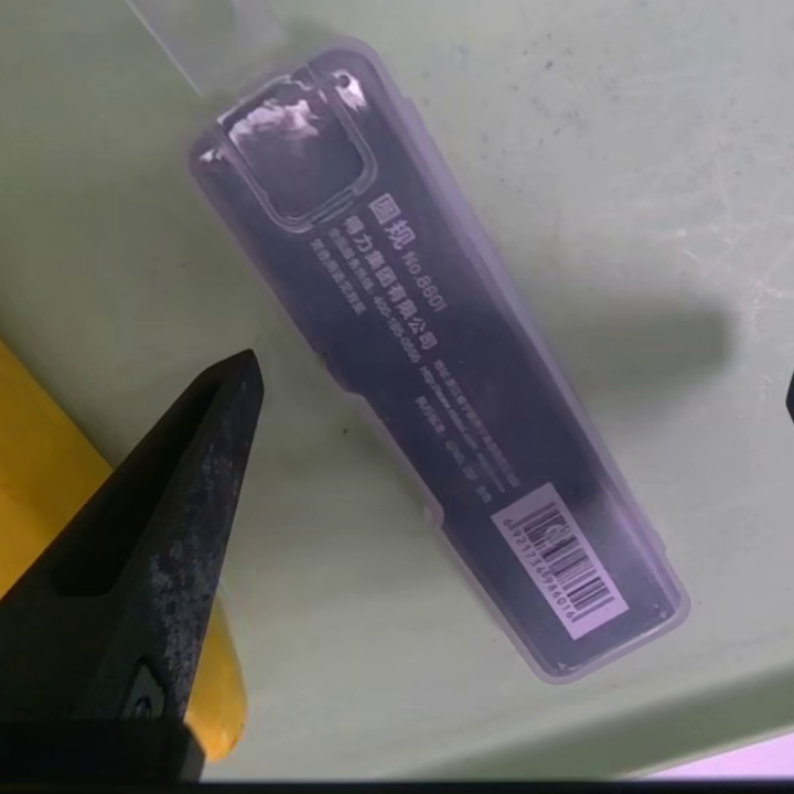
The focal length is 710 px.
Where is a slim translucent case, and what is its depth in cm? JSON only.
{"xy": [328, 185], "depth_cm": 11.0}
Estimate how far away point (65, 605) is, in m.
0.072
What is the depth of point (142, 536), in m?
0.081
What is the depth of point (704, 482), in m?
0.151
